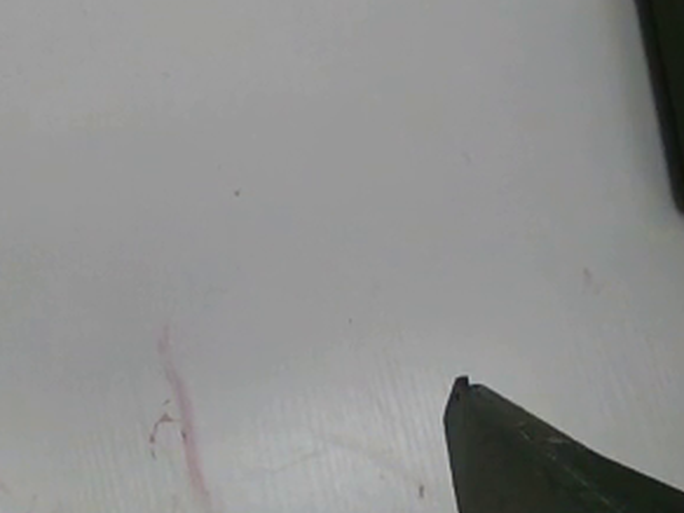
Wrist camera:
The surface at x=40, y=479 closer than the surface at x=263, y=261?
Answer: Yes
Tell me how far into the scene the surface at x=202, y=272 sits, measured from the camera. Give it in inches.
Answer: 17.5 inches from the camera.
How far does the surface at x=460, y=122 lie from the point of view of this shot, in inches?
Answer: I'd say 20.8 inches.
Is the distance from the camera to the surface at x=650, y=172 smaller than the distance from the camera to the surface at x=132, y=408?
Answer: No
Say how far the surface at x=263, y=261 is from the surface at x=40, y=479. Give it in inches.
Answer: 5.9 inches or so.
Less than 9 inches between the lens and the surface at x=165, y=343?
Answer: No
